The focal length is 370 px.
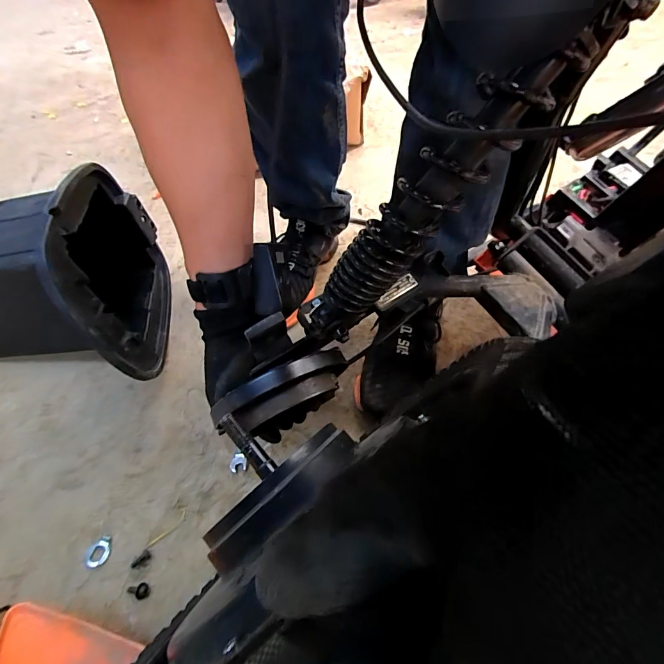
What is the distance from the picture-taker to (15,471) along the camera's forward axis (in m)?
0.472

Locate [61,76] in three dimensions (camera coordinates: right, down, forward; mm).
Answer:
(-1102, -1042, 1497)

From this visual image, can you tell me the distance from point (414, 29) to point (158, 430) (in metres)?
2.195

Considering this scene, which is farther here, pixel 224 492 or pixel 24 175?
pixel 24 175

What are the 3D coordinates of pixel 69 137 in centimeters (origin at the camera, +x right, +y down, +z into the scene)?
(-80.0, -59.2, 111.9)

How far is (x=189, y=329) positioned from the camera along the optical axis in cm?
62.7

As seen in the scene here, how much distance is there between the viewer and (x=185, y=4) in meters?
0.241

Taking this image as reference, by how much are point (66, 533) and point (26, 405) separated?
0.699 feet

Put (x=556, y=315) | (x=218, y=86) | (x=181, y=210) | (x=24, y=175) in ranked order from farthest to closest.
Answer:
(x=24, y=175), (x=556, y=315), (x=181, y=210), (x=218, y=86)

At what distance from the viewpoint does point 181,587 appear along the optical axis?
15.53 inches

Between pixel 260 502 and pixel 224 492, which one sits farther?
pixel 224 492

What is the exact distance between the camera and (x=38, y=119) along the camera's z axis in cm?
125.8

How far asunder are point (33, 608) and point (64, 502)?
11.9 centimetres

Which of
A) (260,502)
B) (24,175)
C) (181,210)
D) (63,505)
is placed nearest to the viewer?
(260,502)

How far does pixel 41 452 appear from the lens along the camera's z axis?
1.590ft

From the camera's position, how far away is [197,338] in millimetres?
605

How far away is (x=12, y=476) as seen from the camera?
46.9 cm

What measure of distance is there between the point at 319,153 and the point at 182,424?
414 mm

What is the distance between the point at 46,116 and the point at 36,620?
62.10 inches

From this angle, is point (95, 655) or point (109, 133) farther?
point (109, 133)

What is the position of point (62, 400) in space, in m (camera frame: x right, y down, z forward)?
(-0.399, 0.102, 0.543)

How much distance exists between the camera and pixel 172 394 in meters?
0.542

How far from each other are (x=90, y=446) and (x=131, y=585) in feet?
0.624
